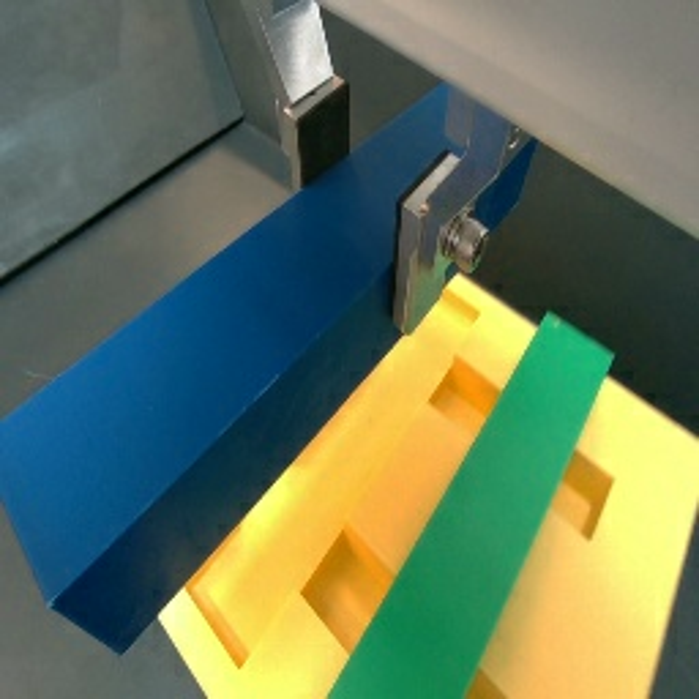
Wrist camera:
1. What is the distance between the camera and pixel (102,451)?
roughly 0.089 meters
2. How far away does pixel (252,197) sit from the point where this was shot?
roughly 0.416 meters
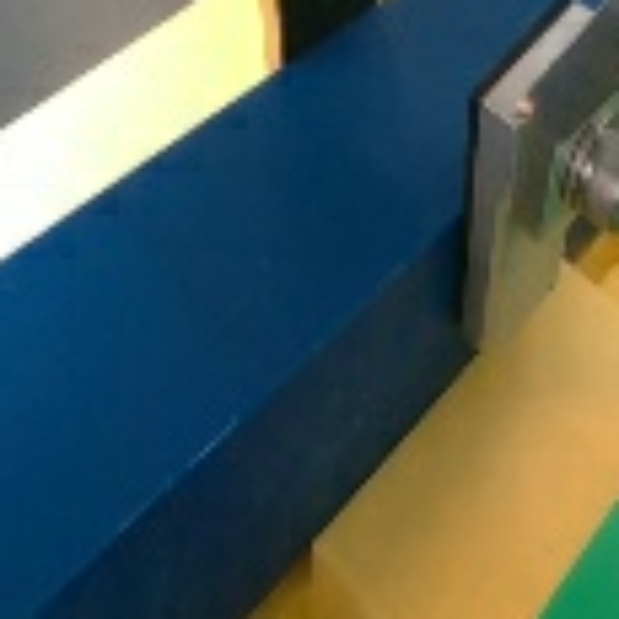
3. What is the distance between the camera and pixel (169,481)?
roughly 0.095 meters
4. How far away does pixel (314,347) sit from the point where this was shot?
roughly 0.107 meters
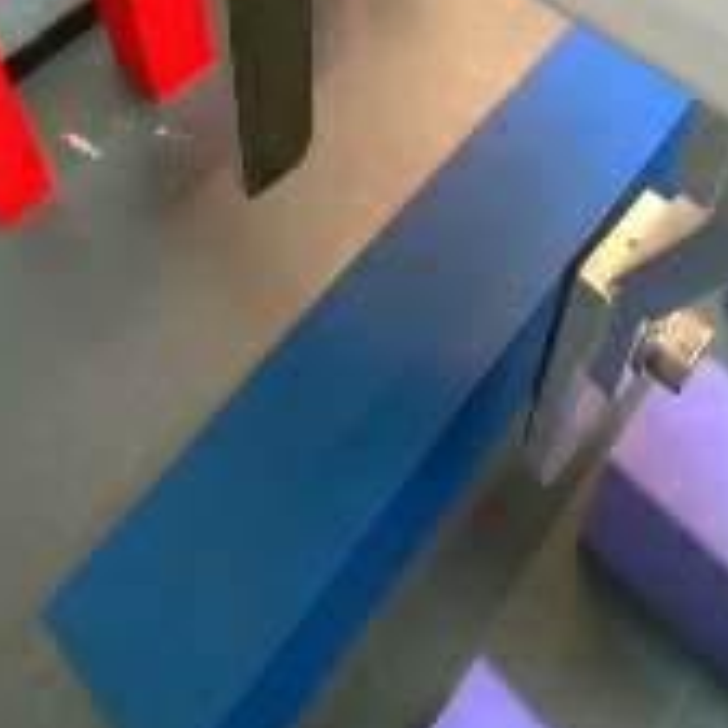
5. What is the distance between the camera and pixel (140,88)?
roughly 0.247 meters
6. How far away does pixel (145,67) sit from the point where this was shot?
roughly 0.236 meters
